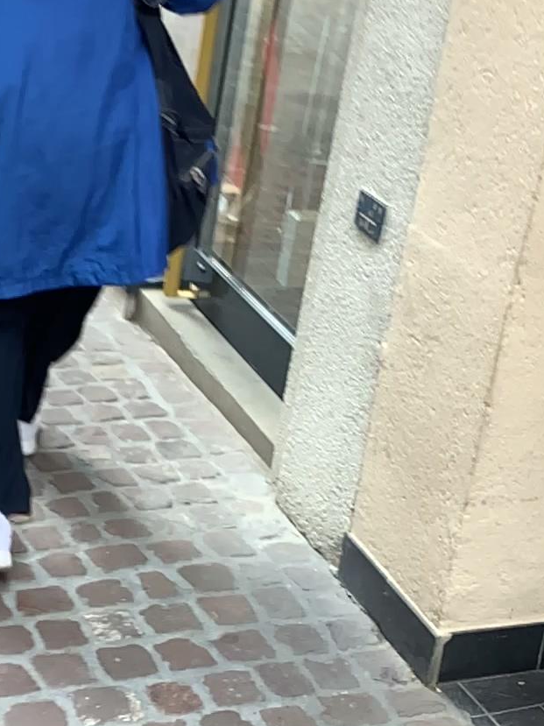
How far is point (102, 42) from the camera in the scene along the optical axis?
2.44 metres

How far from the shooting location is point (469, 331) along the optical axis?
2321 millimetres

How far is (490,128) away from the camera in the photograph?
2.28 meters

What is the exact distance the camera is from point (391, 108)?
2549 mm

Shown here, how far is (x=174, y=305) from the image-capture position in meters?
4.02

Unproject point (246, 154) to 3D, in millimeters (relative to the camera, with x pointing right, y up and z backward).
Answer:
(-70, 573, -3846)

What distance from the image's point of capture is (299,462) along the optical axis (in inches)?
111

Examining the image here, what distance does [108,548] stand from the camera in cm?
273

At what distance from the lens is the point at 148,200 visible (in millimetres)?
2587

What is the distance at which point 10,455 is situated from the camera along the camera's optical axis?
8.51 feet
